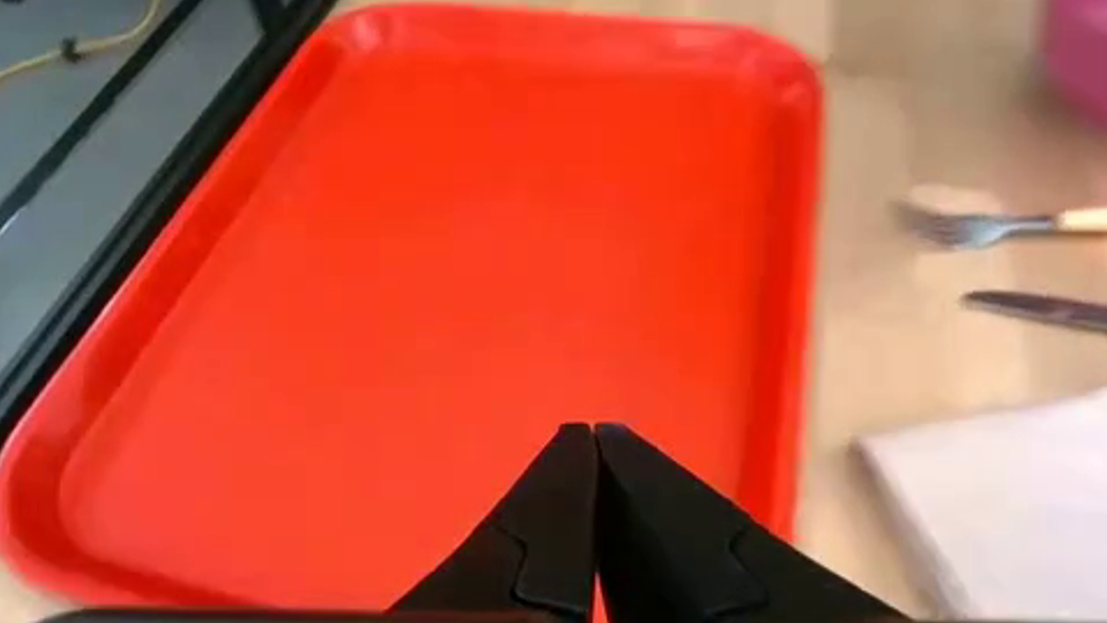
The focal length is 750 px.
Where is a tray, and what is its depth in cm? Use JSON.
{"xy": [478, 253], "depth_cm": 42.6}
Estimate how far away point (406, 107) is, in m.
0.513
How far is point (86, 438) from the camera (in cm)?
37.1
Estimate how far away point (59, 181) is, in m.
1.820
